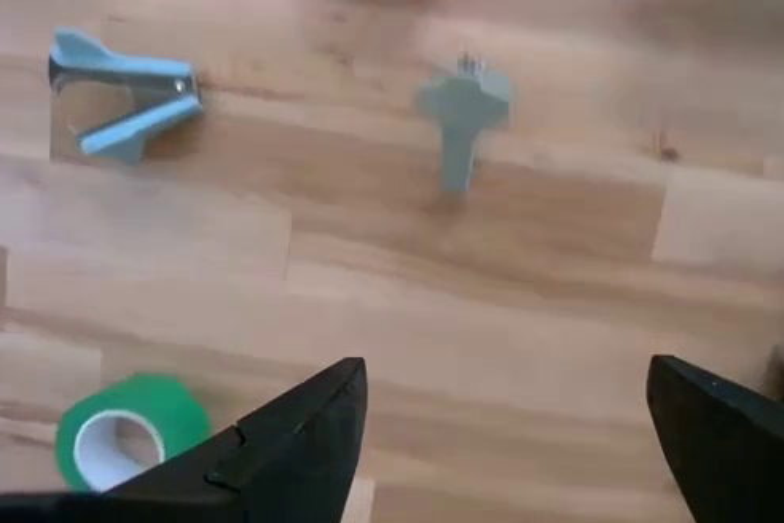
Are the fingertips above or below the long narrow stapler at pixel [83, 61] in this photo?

Below.

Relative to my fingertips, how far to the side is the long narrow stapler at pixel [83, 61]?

17.1 cm left.

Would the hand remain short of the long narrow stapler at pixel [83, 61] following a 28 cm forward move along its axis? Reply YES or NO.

NO.

